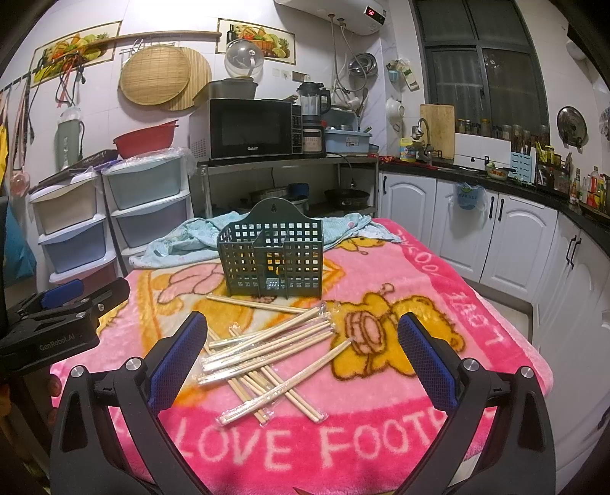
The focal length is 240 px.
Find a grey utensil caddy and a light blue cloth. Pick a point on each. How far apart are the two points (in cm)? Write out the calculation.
Grey utensil caddy: pixel (272, 253), depth ~ 38.6 cm
Light blue cloth: pixel (191, 243), depth ~ 58.3 cm
Difference in the image plane ~ 25.0 cm
Depth difference = 58.3 - 38.6 = 19.7 cm
Distance = sqrt(difference in the image plane**2 + depth difference**2) = sqrt(25.0**2 + 19.7**2) = 31.8 cm
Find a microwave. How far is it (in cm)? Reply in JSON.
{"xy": [225, 128], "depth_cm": 80.2}
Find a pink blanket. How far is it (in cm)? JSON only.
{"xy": [382, 423], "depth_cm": 18.2}
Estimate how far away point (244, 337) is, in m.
0.303
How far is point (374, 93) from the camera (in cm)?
154.5
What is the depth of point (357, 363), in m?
0.266
